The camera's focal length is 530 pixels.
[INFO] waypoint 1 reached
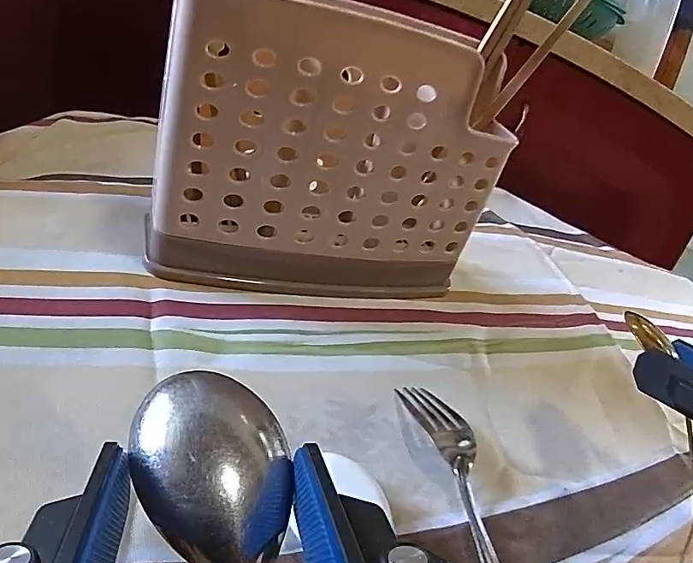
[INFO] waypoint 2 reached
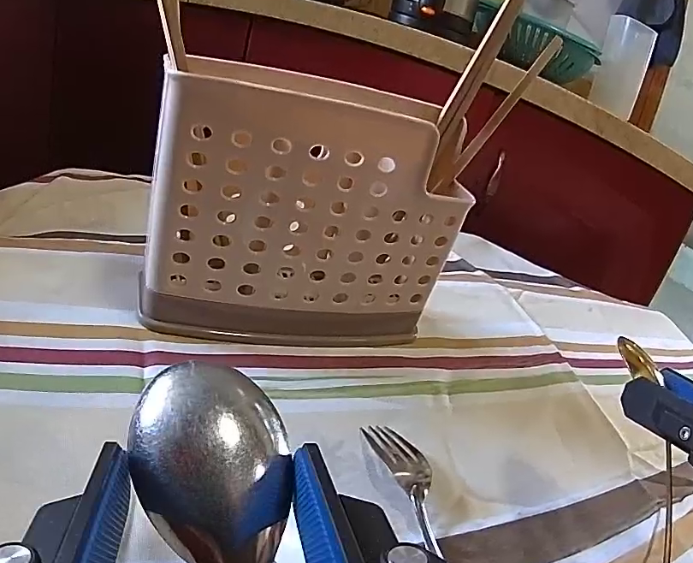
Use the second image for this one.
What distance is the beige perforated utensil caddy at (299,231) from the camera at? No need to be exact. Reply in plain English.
0.28 m or so.
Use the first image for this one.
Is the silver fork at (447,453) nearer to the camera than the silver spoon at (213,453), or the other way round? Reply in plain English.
The silver spoon.
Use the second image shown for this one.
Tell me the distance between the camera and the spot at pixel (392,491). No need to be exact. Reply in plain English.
It's about 0.25 m away.
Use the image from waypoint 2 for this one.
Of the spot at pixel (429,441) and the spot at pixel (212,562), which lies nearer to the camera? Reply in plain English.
The spot at pixel (212,562) is nearer.
